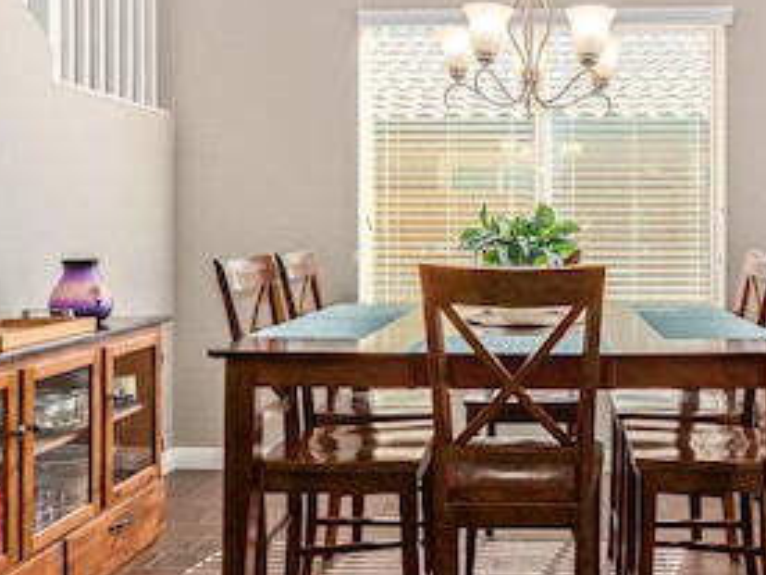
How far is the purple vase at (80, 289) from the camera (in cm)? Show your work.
Endpoints: (48, 298), (113, 298)
Physical span ≈ 20.2 cm
Span in pixels = 113 − 48 = 65 px
Focal length ≈ 1070 px
Depth = focal length × physical span ÷ span in pixels = 1070 × 20.2 ÷ 65 = 332.5 cm
